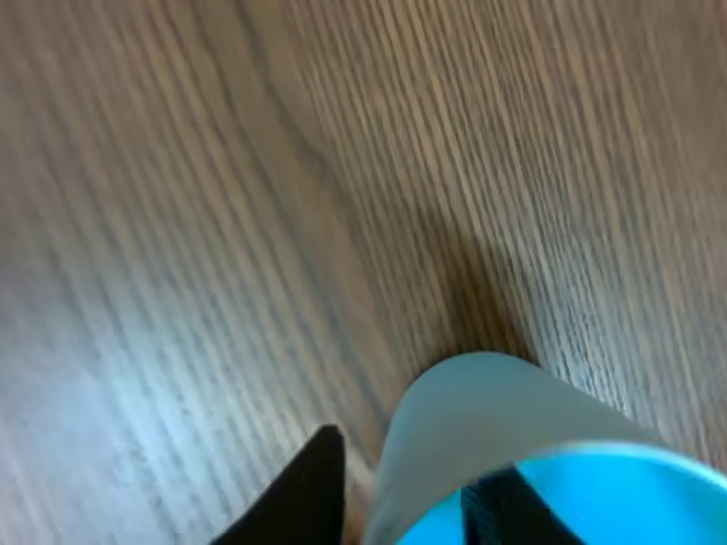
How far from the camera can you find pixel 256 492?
0.528ft

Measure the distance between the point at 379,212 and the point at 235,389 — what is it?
0.071 m

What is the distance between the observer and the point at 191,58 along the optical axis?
0.145 metres

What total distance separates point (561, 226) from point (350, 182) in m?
0.065

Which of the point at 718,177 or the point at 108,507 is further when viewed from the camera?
the point at 108,507

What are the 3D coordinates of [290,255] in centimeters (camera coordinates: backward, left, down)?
(-15.1, 2.2, -0.5)

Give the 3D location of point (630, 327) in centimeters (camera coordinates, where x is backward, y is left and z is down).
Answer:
(-14.9, -8.5, 1.8)

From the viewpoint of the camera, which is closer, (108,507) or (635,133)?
(635,133)

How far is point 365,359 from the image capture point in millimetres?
154

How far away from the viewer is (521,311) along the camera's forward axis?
0.150 metres

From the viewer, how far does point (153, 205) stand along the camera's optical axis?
15.1 centimetres

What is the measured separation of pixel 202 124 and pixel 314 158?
0.034 metres

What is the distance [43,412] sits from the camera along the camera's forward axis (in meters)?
0.161

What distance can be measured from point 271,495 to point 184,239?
10.2cm

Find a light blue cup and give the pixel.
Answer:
(527, 409)

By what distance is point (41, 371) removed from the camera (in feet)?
0.522

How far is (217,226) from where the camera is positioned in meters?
0.151
